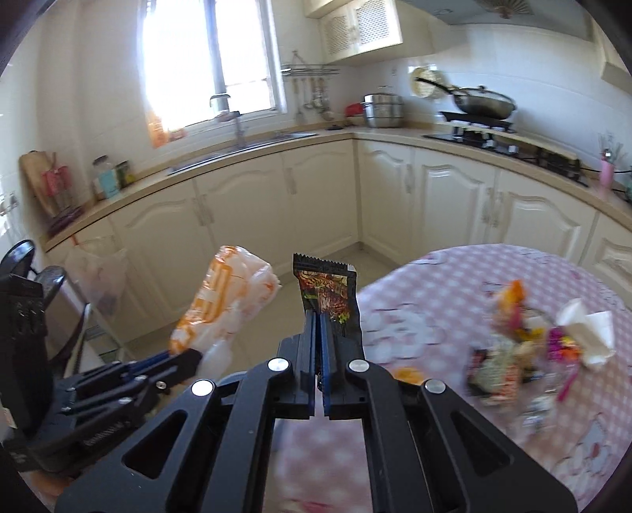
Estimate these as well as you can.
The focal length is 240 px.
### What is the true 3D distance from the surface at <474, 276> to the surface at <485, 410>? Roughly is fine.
Close to 0.20 metres.

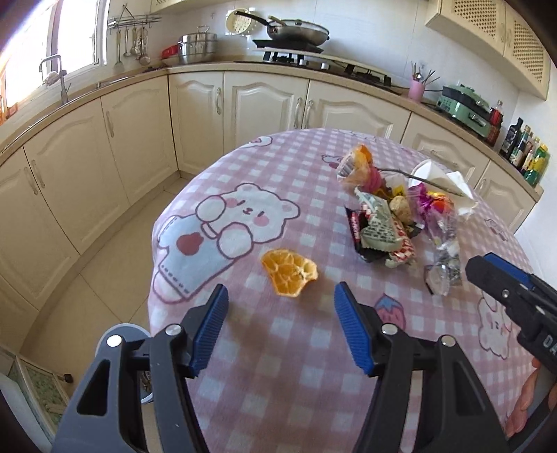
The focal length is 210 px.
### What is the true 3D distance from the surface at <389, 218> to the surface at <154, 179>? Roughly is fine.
Close to 1.36 metres.

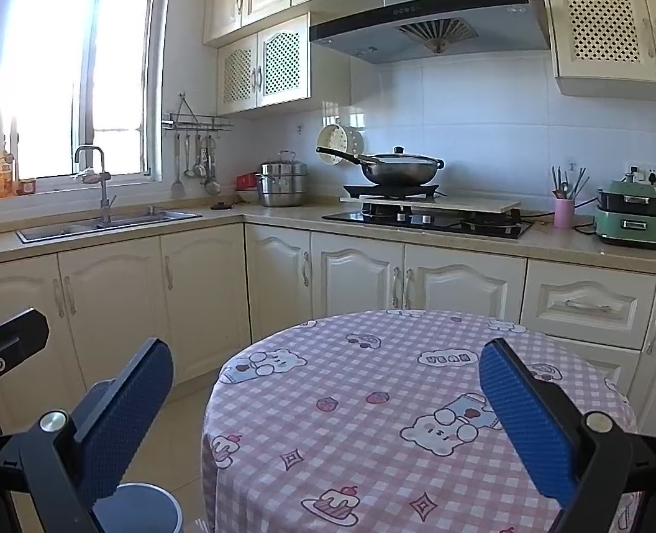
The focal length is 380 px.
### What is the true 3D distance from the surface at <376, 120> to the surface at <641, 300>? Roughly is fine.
Close to 1.48 metres.

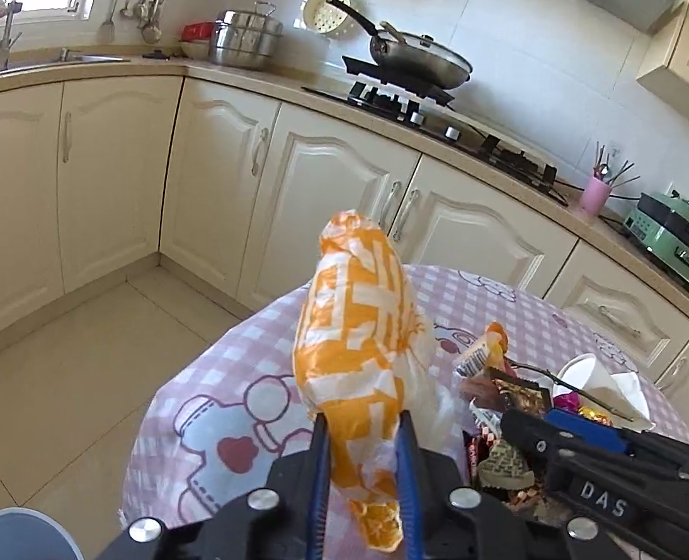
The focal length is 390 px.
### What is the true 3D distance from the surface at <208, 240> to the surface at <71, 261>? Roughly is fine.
Close to 0.48 metres.

